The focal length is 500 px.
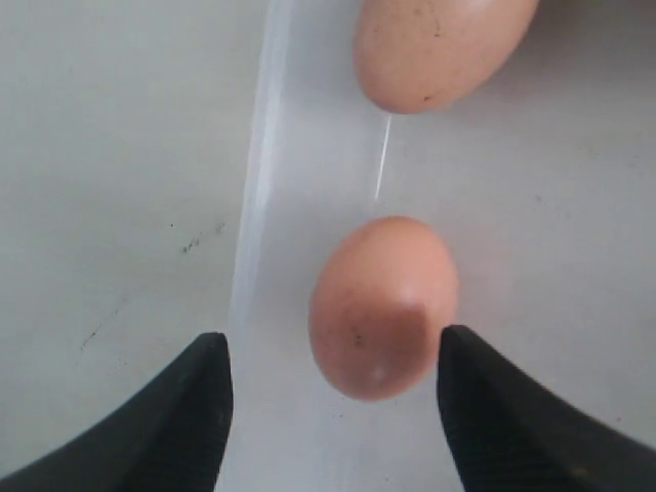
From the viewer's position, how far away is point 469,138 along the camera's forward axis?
16.1cm

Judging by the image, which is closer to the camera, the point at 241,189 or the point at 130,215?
the point at 241,189

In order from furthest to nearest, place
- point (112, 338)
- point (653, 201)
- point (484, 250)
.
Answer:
point (112, 338), point (484, 250), point (653, 201)

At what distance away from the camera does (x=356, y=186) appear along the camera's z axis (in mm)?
188

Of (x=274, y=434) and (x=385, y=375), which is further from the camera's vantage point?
(x=274, y=434)

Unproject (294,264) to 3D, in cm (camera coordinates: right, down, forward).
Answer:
(-1.3, 1.6, 20.8)

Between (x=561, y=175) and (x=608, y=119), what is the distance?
1.9 cm

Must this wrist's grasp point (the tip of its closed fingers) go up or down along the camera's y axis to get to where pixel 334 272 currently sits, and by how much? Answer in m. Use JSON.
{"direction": "up", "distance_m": 0.020}

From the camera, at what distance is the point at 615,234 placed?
5.37 inches

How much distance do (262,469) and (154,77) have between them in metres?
0.200

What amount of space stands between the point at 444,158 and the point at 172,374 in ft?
0.362

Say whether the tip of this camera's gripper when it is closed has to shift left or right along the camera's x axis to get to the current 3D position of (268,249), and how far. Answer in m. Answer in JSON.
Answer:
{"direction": "left", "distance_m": 0.027}

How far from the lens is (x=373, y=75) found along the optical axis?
0.439 feet

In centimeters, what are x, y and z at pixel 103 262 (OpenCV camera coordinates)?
(-13.4, 2.2, 30.4)

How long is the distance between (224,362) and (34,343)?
33.5 centimetres

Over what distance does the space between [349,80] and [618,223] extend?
0.337 ft

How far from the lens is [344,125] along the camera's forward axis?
0.627 ft

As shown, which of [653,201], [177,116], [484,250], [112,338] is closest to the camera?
[653,201]

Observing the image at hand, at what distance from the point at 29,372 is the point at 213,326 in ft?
0.728

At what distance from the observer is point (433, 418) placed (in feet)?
0.353

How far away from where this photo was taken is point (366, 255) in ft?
0.452

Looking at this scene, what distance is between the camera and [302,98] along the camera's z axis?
0.204 metres

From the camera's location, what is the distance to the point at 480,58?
12.4 centimetres

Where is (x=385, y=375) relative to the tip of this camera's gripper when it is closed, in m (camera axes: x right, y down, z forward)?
(0.015, 0.007, 0.018)

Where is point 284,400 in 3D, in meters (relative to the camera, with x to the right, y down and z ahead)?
(-0.018, 0.073, 0.214)

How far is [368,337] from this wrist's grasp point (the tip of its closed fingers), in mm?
20

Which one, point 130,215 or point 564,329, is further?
point 130,215
